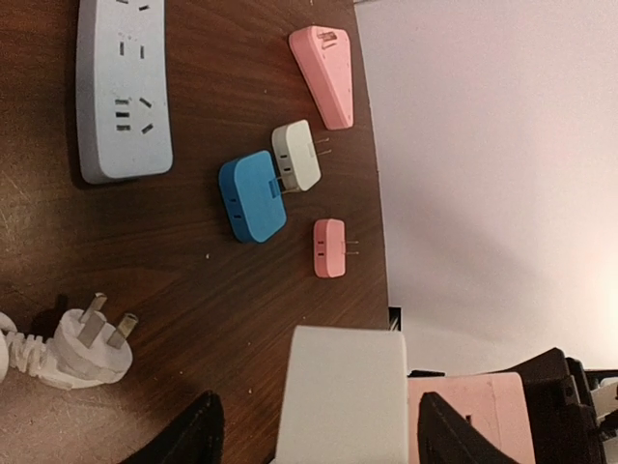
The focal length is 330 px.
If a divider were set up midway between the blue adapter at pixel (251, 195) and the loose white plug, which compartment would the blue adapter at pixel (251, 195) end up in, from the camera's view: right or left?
Right
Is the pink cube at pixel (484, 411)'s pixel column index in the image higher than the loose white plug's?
Yes
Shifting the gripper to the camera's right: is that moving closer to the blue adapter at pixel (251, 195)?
No
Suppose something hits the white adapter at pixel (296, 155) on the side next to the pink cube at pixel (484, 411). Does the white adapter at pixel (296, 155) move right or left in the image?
Left
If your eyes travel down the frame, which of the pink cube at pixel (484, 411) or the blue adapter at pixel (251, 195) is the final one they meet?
The pink cube
